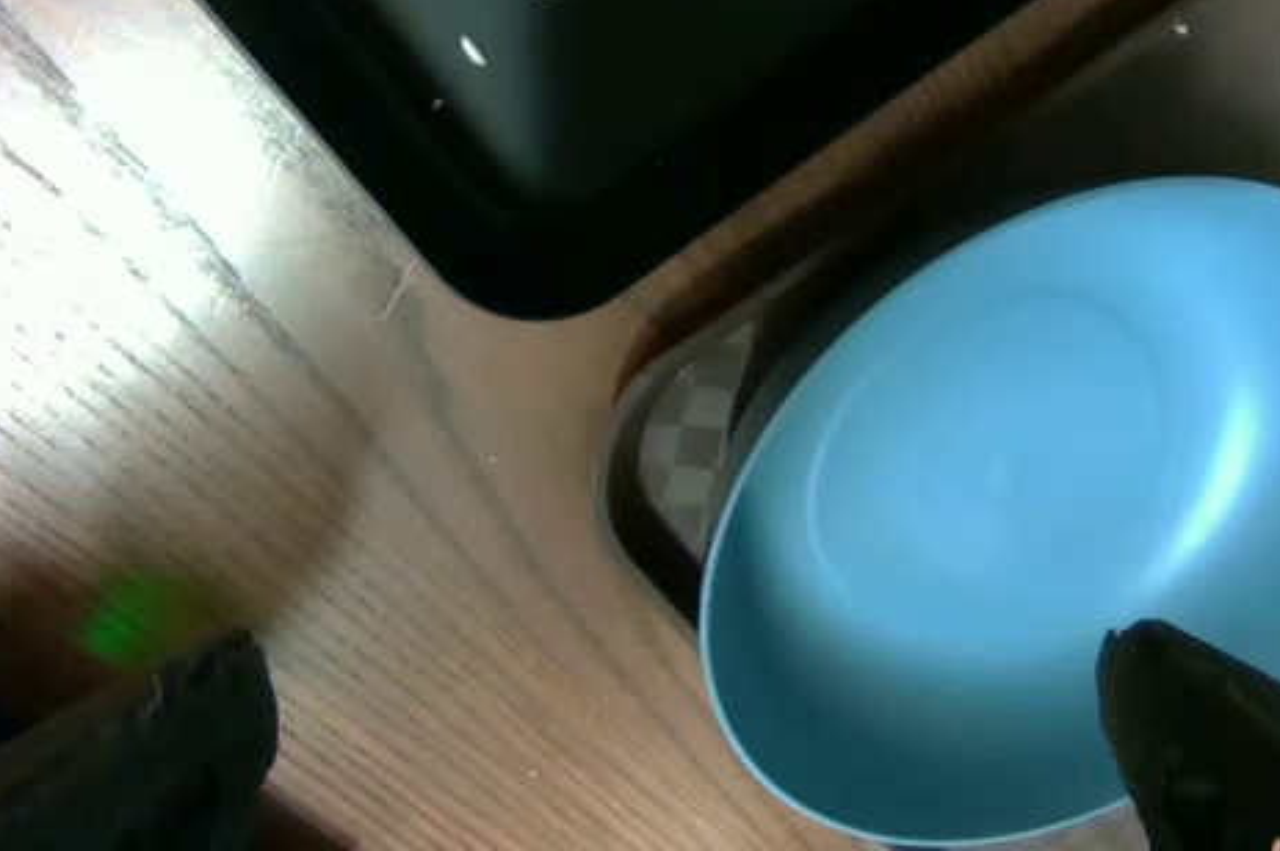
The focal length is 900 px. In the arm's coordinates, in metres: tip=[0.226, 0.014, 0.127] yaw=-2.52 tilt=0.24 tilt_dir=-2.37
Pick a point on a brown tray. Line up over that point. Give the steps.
Brown tray: at (1181, 106)
Spot straight below the gripper: (560, 321)
Gap right in the picture: about 0.168 m
Gap up in the picture: about 0.034 m
Picture right, in the arm's axes = (cos(yaw), sin(yaw)) = (cos(-2.52), sin(-2.52)) = (-0.813, -0.582)
Picture up, in the arm's axes = (-sin(yaw), cos(yaw)) = (0.582, -0.813)
Move = gap right * picture right + gap up * picture up = 0.168 * (-0.813, -0.582) + 0.034 * (0.582, -0.813) = (-0.117, -0.125) m
Goal = tip + move = (0.226, 0.014) + (-0.117, -0.125) = (0.109, -0.111) m
Length of the move = sqrt((-0.117)^2 + (-0.125)^2) = 0.171 m
Lined up already (within 0.02 m)? 0.171 >= 0.02, so no
